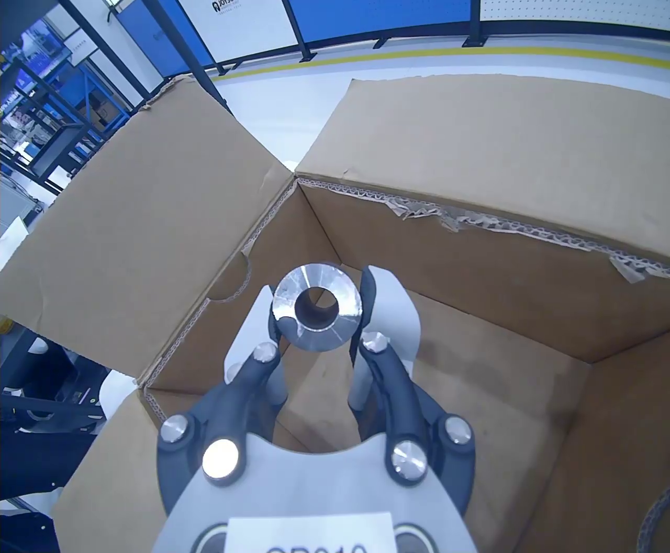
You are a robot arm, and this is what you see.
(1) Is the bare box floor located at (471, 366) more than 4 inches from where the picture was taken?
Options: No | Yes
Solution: Yes
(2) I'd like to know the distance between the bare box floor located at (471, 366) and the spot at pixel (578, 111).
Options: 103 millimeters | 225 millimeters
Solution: 225 millimeters
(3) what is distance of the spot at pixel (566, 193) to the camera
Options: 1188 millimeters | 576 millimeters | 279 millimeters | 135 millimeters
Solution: 135 millimeters
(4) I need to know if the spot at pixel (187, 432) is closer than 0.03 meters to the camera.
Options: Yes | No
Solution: No
